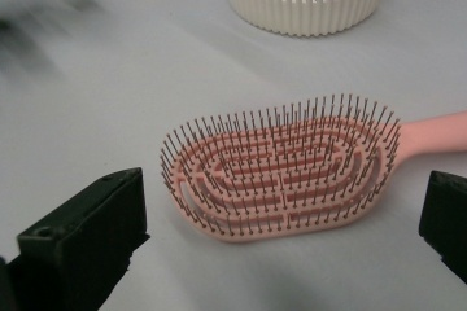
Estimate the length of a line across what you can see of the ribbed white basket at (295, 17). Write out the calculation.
Physical span ≈ 10.2 cm
Opposite edges: (244, 18), (363, 18)
Apparent span = 363 - 244 = 119 px
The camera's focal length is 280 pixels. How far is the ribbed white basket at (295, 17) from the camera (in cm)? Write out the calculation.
Depth = focal length × physical span / apparent span = 280 × 10.2 / 119 = 24.0 cm
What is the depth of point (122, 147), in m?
0.194
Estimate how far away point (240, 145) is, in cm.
16.9
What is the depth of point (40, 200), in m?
0.178
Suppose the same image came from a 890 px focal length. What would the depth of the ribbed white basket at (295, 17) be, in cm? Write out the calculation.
Depth = focal length × physical span / apparent span = 890 × 10.2 / 119 = 76.3 cm
